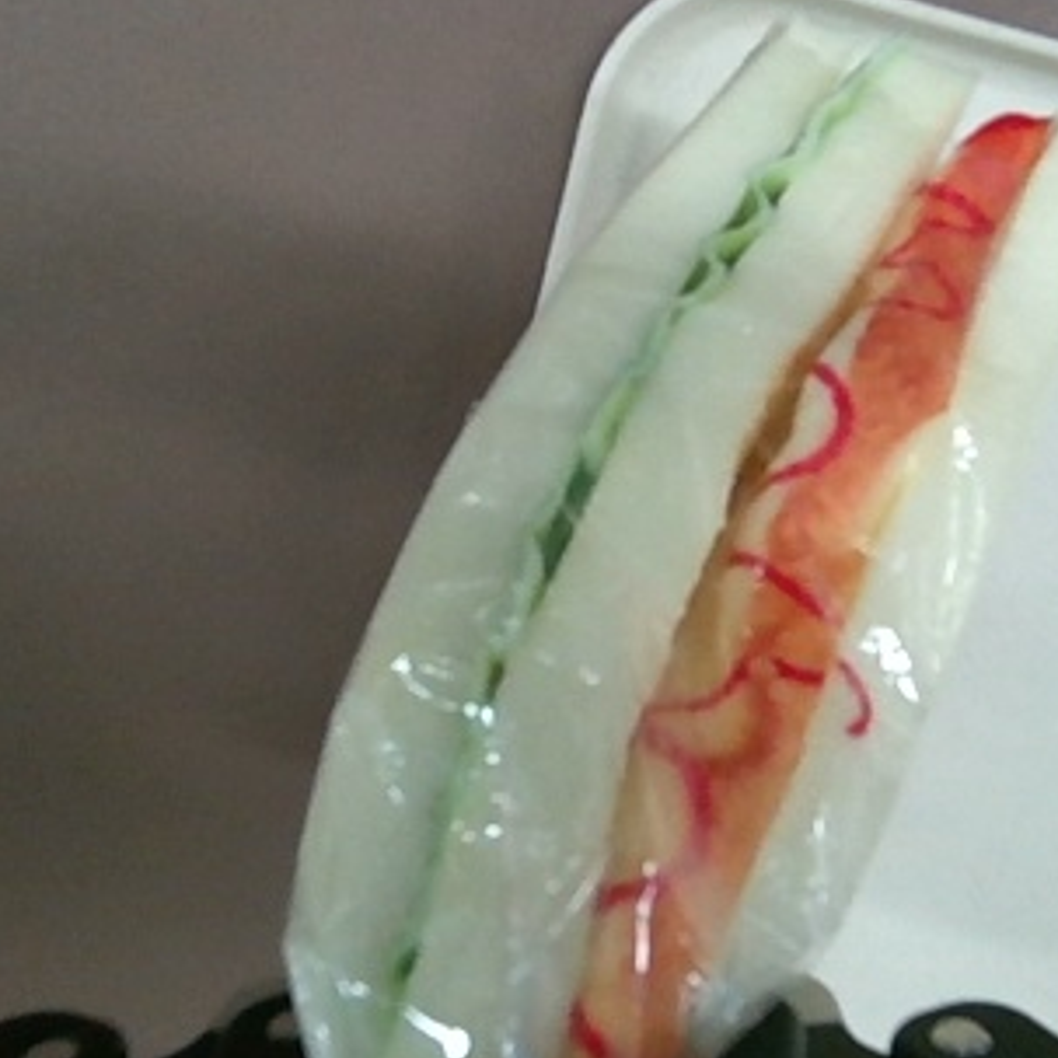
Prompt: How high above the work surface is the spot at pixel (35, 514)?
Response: approximately 0 mm

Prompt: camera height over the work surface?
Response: approximately 285 mm

